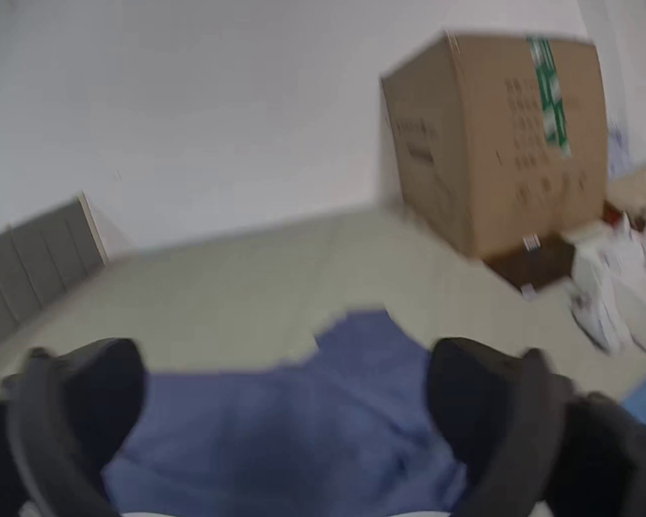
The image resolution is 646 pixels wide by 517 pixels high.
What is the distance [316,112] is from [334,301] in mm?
775

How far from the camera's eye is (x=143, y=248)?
1.234 m

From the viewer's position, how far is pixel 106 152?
1007 mm

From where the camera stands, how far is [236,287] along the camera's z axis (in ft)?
2.416

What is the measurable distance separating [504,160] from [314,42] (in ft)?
2.743

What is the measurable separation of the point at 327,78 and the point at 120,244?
4.207ft

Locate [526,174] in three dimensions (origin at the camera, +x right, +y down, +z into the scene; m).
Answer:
(0.484, -0.170, 0.541)

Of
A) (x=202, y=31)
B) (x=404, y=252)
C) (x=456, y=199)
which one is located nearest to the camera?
(x=456, y=199)

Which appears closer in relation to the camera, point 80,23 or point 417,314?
point 417,314

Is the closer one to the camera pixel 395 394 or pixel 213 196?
pixel 395 394

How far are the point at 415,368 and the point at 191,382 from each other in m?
0.341

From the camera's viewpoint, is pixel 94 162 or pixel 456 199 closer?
pixel 456 199

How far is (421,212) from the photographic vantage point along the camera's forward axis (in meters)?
0.952

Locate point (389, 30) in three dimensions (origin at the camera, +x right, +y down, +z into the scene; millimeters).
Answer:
(306, -887, 869)

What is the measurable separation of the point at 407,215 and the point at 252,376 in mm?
770

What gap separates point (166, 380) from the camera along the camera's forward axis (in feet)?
1.375

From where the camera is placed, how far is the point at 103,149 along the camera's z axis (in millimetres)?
998

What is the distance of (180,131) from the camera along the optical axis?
1.003 metres

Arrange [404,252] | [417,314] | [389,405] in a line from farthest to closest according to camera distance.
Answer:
[404,252] > [417,314] > [389,405]

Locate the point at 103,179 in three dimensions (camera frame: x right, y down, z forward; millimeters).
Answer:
(-1064, -356, 1061)

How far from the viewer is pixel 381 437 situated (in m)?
0.270

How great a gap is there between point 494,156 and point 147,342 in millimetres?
877

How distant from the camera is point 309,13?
2.707 feet
